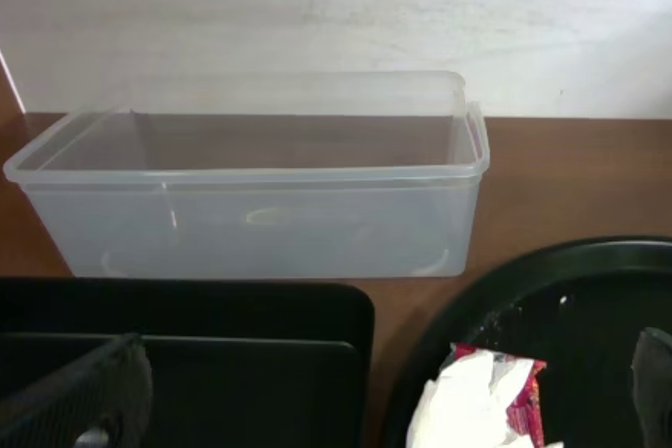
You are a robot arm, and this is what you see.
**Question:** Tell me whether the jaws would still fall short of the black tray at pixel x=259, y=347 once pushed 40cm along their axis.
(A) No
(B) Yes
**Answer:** A

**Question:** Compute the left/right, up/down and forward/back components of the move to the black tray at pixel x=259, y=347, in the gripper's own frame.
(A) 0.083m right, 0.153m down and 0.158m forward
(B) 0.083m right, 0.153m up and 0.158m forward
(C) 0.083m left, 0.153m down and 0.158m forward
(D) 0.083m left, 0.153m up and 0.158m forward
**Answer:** C

